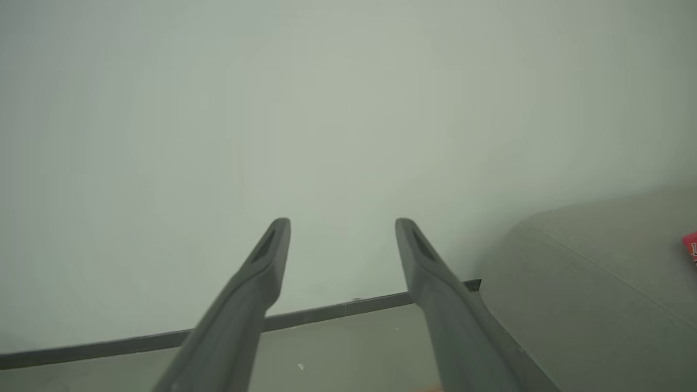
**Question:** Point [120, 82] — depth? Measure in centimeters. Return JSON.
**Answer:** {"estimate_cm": 37.8}

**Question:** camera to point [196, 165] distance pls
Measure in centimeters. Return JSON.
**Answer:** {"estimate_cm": 45.7}

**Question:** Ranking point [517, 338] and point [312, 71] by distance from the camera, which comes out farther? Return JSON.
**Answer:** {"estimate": "point [517, 338]"}

